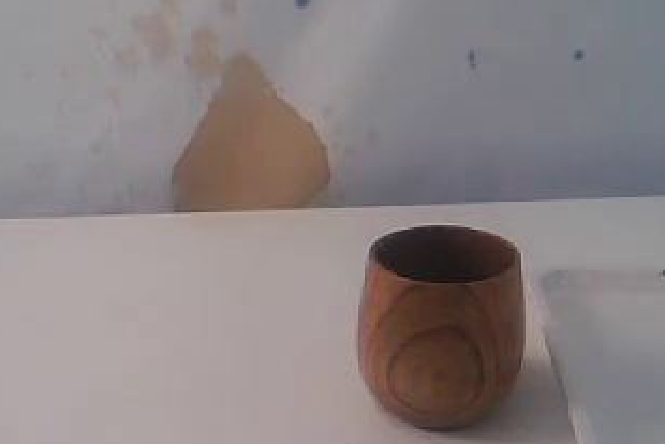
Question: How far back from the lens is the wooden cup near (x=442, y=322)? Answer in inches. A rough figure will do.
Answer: 15 inches

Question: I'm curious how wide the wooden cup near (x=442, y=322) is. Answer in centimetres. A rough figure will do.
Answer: 6 centimetres

